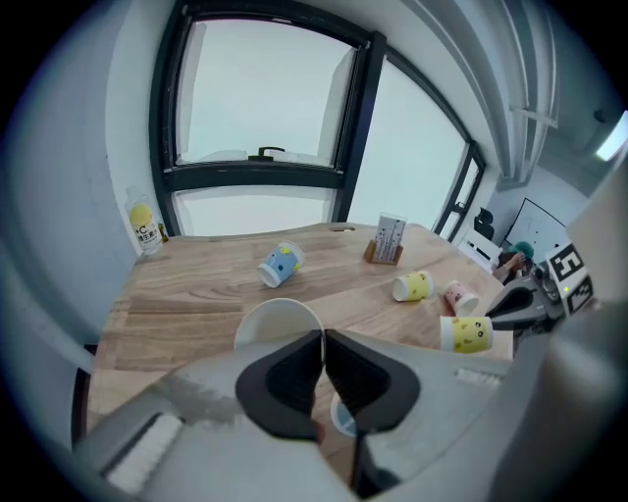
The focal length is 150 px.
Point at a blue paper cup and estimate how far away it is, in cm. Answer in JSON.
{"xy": [287, 259], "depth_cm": 28.0}
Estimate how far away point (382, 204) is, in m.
1.039
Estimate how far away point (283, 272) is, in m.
0.266
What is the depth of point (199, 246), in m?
0.355
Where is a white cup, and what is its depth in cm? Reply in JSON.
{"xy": [278, 318], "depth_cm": 12.0}
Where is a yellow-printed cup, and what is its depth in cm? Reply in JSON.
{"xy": [415, 286], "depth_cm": 28.1}
